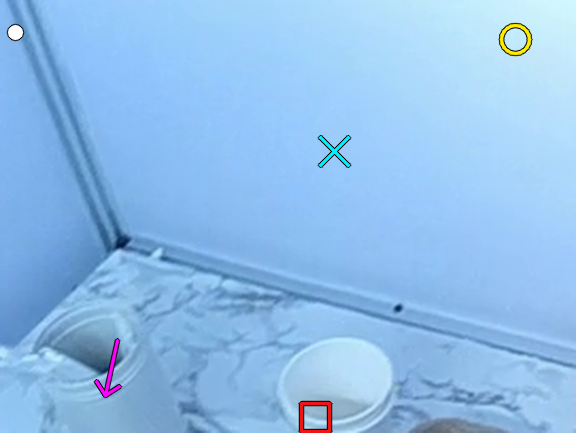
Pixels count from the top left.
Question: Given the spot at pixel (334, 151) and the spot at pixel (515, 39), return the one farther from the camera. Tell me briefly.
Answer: The spot at pixel (334, 151) is further.

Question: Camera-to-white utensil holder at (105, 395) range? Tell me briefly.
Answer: It's roughly 57.9 cm from the lens.

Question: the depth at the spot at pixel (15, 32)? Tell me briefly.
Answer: The camera is 85.8 cm from the spot at pixel (15, 32).

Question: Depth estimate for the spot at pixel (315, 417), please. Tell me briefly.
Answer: Around 57.3 cm.

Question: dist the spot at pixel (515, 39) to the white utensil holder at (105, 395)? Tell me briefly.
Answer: Close to 44.1 cm.

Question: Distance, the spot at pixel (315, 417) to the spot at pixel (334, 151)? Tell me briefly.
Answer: Estimated: 27.8 cm.

